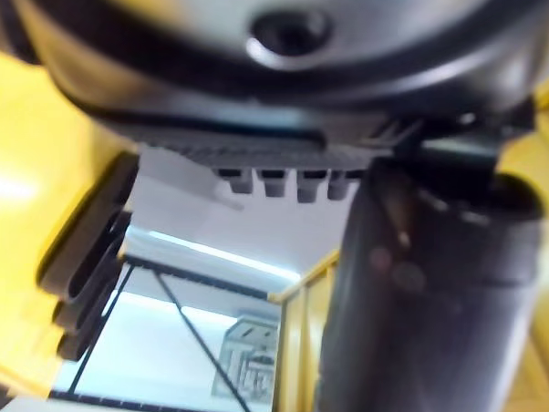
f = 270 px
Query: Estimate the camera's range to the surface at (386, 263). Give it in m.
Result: roughly 0.048 m
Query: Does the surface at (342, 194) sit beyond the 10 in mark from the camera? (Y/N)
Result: N
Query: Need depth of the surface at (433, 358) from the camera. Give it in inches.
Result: roughly 1.7 in
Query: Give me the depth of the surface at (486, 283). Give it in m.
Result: roughly 0.040 m
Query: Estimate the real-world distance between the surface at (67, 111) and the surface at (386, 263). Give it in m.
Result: roughly 0.457 m
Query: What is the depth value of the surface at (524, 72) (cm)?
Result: roughly 3.8 cm
